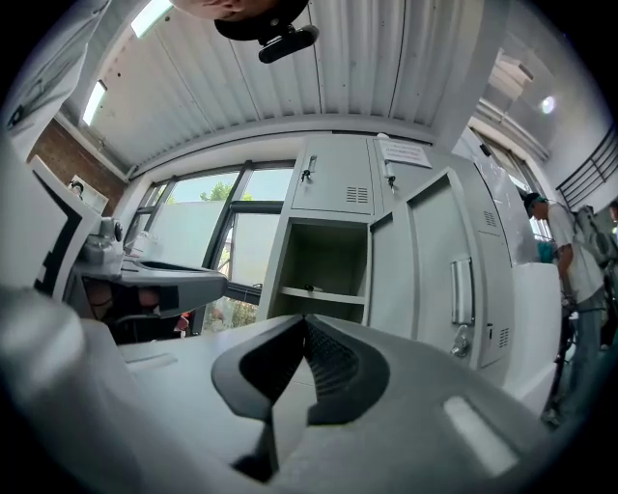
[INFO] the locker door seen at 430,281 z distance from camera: 19.5 cm
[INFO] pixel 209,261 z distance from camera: 119.8 cm
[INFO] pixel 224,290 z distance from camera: 12.8 cm
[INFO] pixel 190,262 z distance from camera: 135.9 cm
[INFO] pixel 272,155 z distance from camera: 154.7 cm
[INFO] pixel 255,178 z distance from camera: 165.0 cm
